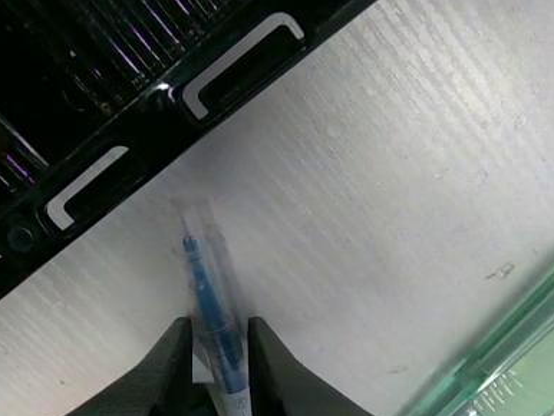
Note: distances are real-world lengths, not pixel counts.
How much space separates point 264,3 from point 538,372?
0.390 feet

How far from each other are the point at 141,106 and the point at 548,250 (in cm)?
11.0

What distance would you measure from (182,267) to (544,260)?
89mm

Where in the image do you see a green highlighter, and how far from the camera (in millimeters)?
[537,349], 140 millimeters

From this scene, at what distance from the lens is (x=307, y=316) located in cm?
14.7

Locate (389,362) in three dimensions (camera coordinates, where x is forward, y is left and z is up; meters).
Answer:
(0.154, -0.030, -0.042)

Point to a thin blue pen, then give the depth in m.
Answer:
(204, 270), 0.141 m

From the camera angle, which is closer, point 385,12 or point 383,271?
point 385,12

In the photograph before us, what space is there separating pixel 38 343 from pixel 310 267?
0.078 metres

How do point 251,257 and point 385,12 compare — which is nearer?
point 385,12

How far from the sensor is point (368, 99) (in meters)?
0.126

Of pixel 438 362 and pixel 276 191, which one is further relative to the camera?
pixel 438 362

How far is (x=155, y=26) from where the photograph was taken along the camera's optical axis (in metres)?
0.111

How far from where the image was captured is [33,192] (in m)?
0.079

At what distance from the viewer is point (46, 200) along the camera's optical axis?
3.13 inches

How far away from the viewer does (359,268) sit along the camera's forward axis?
0.142m

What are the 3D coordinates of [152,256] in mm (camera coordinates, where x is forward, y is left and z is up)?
(139, 31, -12)

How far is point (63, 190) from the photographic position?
7.9cm

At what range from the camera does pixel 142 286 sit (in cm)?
14.3
